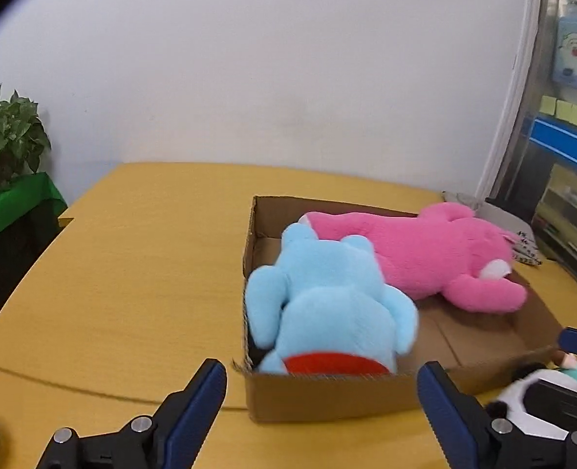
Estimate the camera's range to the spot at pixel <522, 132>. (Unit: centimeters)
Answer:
around 85.3 cm
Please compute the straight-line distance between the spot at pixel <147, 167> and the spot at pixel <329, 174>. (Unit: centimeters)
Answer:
around 56.6 cm
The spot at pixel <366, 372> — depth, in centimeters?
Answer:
around 23.2 cm
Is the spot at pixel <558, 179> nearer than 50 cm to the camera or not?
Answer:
no
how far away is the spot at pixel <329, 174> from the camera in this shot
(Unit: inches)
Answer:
around 37.0 in
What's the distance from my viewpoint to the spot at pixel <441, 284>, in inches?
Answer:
around 15.3 in
